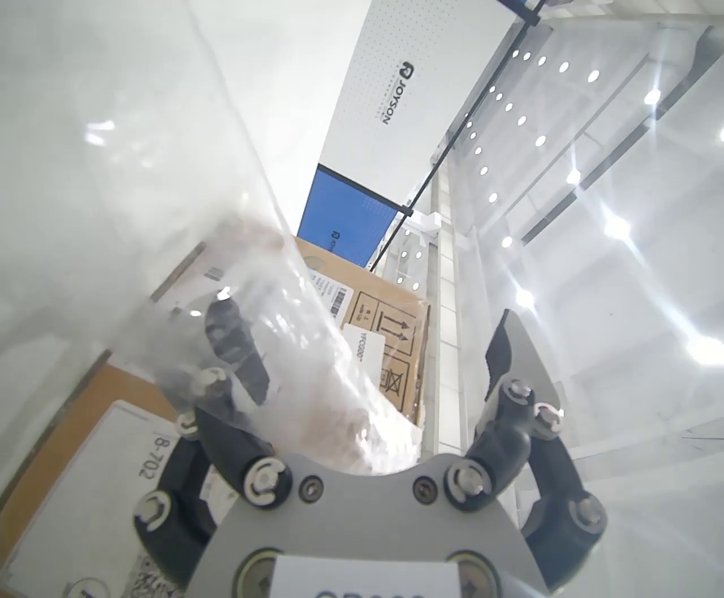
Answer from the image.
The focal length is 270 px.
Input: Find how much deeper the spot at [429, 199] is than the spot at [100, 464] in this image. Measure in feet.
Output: 25.5
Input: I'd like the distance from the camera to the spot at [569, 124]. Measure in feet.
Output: 16.1
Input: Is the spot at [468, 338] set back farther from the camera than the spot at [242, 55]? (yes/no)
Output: Yes.
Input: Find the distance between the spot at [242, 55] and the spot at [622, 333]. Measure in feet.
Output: 16.3
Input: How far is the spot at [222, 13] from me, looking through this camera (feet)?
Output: 0.3
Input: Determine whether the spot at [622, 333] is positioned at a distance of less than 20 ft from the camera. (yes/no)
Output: Yes.
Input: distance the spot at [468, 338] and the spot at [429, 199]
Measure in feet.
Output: 14.2
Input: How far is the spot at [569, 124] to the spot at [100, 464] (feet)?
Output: 23.3
